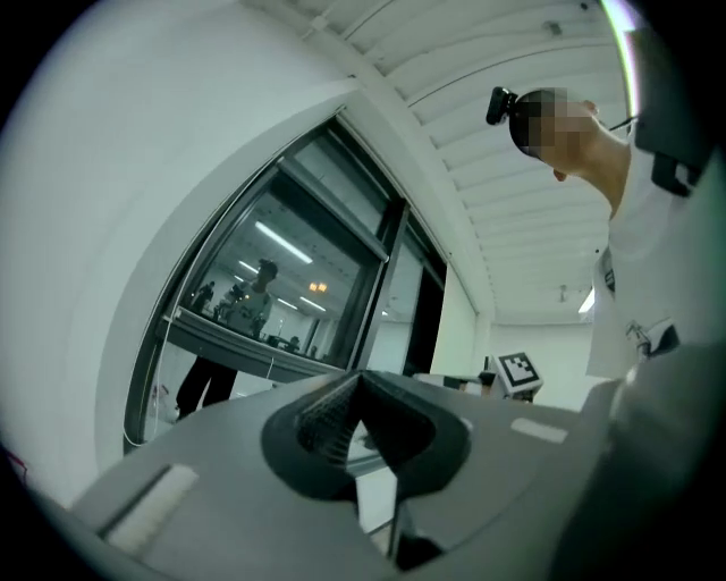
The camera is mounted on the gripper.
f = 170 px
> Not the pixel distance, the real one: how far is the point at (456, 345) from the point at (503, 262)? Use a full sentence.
In the real scene, the point at (456, 345) and the point at (503, 262) are separated by 4 feet, point to point.
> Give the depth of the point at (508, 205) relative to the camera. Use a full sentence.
The distance between the lens and the point at (508, 205) is 4 feet.
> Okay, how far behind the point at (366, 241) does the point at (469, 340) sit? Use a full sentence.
Depth-wise, the point at (469, 340) exceeds the point at (366, 241) by 4 feet.
